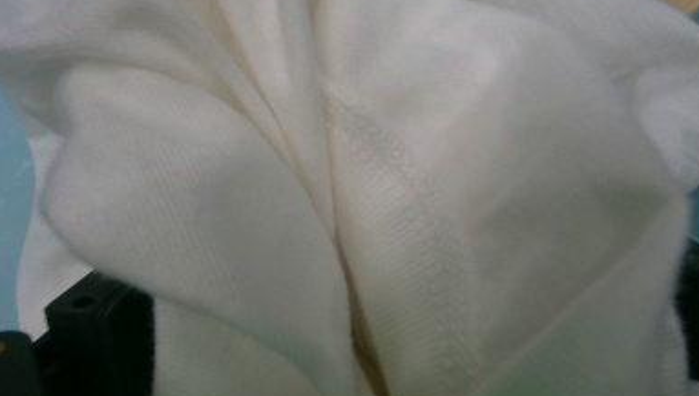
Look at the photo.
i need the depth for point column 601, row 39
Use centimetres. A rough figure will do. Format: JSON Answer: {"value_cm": 8}
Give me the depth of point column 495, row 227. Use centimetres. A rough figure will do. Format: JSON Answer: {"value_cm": 7}
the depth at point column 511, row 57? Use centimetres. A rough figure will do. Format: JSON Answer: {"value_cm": 7}
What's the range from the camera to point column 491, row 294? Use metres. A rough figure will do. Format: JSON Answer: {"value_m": 0.06}
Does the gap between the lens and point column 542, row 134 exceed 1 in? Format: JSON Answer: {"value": true}
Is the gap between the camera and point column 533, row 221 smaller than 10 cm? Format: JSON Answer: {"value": true}
